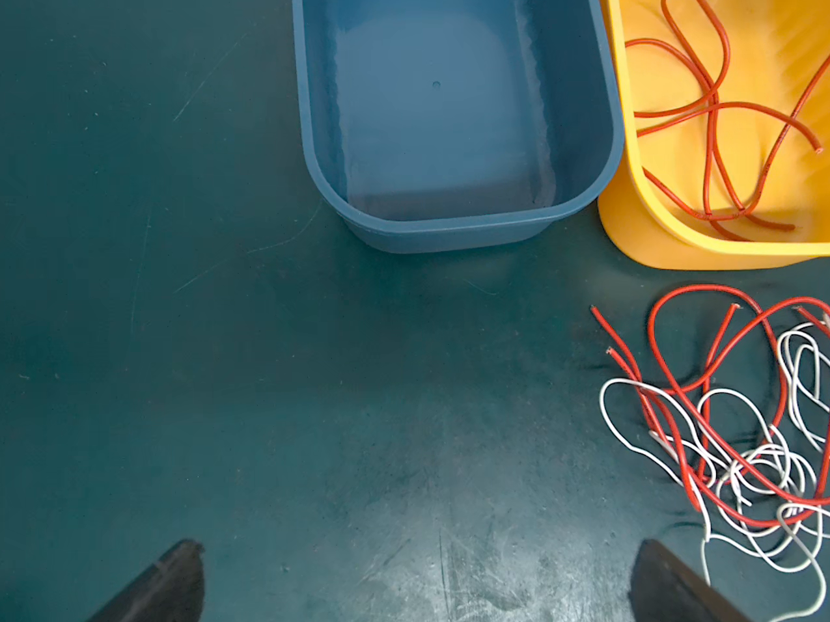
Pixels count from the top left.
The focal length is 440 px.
Which direction along each gripper axis, and how far, to get the fingertips on the blue bin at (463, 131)? I need it in inches. -> right 1.2 inches / up 2.5 inches / forward 9.8 inches
